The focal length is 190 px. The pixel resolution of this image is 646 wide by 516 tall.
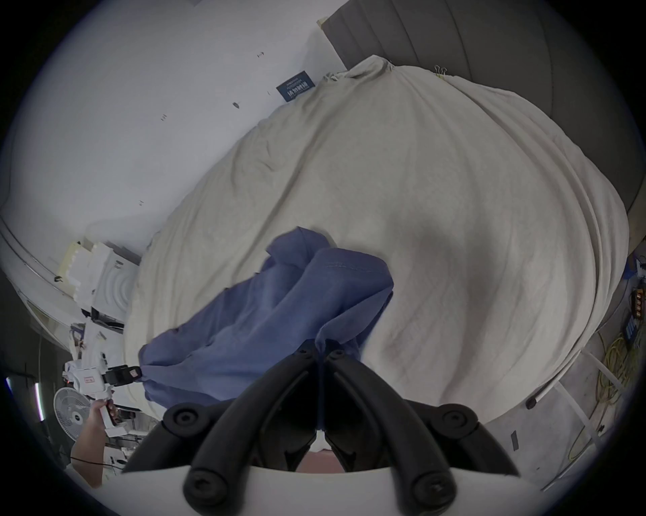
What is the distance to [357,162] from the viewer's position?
0.238 metres

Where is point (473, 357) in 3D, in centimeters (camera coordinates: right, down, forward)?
(11.0, 7.3, 9.9)

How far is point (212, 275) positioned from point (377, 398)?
0.344 meters

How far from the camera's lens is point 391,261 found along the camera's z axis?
16.1cm

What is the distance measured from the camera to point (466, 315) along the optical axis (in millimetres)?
113

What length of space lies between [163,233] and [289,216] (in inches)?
42.04

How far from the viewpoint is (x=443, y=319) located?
12.2cm

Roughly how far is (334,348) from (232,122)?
1.178m

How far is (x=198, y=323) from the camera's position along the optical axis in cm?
28.0

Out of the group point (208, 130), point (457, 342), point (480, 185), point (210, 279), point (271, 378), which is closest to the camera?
point (271, 378)

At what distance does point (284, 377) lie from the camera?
0.067m

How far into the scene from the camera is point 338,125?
0.304 meters

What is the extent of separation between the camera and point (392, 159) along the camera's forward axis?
207 millimetres

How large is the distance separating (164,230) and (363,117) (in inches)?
46.57

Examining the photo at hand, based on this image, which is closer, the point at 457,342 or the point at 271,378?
the point at 271,378

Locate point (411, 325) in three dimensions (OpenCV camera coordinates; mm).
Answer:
(69, 52, 133)

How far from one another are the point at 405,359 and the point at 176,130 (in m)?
1.335

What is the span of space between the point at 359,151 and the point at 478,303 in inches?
9.48

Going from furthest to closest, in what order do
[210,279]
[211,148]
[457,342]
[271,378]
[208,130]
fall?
1. [211,148]
2. [208,130]
3. [210,279]
4. [457,342]
5. [271,378]

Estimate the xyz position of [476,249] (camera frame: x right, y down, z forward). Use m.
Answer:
(0.125, -0.008, 0.123)

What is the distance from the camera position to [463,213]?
5.43 inches

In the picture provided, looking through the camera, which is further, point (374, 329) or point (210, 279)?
point (210, 279)

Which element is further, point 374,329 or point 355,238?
point 355,238
